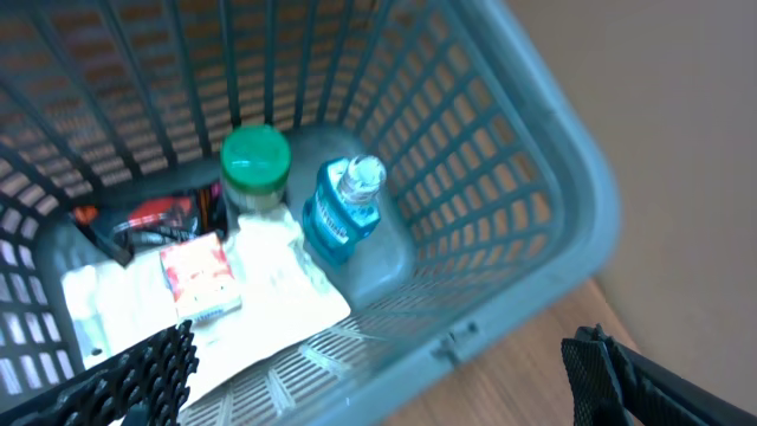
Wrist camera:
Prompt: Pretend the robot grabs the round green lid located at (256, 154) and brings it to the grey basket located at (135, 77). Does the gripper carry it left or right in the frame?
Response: Left

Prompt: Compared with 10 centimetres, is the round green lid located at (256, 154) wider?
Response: No

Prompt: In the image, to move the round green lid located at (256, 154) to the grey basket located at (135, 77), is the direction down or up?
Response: Up

